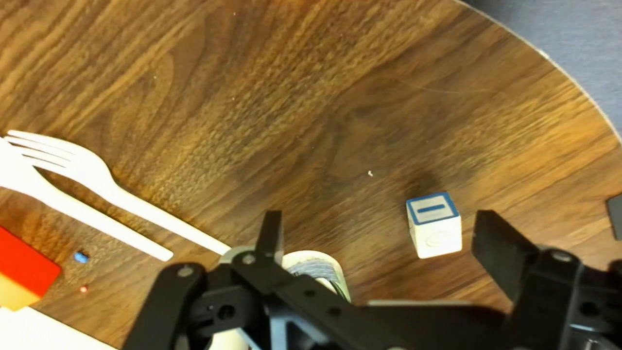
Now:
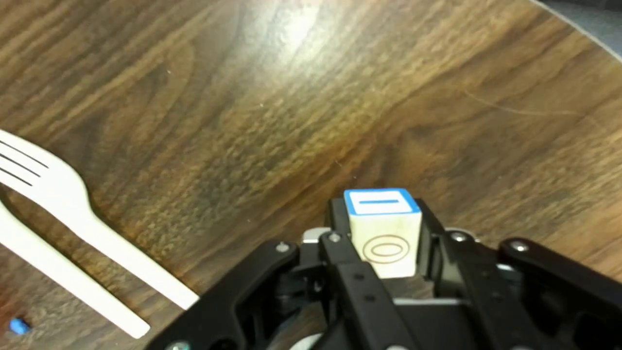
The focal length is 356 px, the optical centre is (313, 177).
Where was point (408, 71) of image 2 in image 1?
[351, 65]
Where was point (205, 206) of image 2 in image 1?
[200, 173]
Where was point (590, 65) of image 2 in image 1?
[503, 52]
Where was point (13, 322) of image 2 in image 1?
[76, 254]
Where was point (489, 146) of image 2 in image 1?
[418, 119]
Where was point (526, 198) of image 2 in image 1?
[449, 156]
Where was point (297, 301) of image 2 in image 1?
on the gripper
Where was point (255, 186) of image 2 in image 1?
[236, 158]
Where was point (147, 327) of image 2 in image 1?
[171, 254]
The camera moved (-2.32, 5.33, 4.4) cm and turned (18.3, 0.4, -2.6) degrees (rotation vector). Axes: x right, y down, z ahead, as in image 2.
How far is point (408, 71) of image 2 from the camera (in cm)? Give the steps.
Same point in image 1: (351, 65)
Lens distortion: small
Corrected for the turn = (351, 65) rotated by (-18.3, -0.4, 2.6) degrees = (349, 184)
Parallax in y = 184 - 71 = 113 px
Pixels from centre = 184 - 177 = 7 px
Depth = (focal length * move down - pixels from centre * move ahead) / parallax = (356 * 5.33 - 7 * 4.4) / 113 = (1897.48 - 30.8) / 113 = 1866.68 / 113 = 16.5 cm
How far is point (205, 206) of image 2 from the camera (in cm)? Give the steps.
Same point in image 1: (200, 173)
Lens distortion: small
Corrected for the turn = (200, 173) rotated by (-18.3, -0.4, 2.6) degrees = (189, 285)
Parallax in y = 285 - 206 = 79 px
Pixels from centre = 285 - 177 = 108 px
Depth = (focal length * move down - pixels from centre * move ahead) / parallax = (356 * 5.33 - 108 * 4.4) / 79 = (1897.48 - 475.2) / 79 = 1422.28 / 79 = 18.0 cm
